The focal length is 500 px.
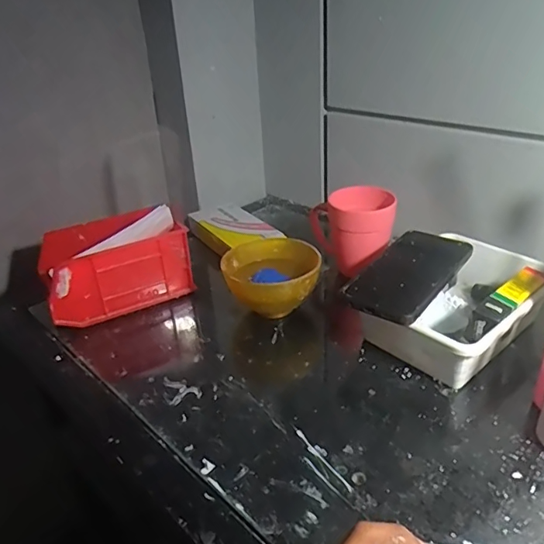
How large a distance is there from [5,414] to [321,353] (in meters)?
0.397

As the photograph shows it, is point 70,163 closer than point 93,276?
No

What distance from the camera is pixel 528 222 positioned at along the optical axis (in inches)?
23.91

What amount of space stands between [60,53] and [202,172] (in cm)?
29.5

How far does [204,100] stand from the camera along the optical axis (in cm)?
74.2

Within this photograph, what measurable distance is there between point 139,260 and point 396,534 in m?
0.387

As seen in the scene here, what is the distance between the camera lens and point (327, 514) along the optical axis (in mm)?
359

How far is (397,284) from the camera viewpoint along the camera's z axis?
1.586 feet

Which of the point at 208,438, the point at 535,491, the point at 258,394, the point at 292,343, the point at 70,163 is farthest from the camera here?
the point at 70,163

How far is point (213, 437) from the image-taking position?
0.423 metres

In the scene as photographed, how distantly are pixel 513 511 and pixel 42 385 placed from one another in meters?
0.488

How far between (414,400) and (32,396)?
438mm

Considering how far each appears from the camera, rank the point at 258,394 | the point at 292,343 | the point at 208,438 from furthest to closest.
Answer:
the point at 292,343 → the point at 258,394 → the point at 208,438

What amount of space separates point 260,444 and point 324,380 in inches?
3.72

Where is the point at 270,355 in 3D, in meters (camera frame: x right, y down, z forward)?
(-0.002, 0.086, 0.515)

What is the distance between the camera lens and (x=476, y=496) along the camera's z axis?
365mm

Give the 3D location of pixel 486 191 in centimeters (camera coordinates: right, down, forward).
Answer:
(27.0, -10.1, 63.1)

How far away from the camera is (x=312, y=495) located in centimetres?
37.2

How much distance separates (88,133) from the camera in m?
0.688

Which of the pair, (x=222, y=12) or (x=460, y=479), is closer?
(x=460, y=479)

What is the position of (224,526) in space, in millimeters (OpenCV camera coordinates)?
(-34, 182, 357)

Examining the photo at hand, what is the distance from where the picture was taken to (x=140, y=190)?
0.797 m

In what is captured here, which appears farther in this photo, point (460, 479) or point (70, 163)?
point (70, 163)
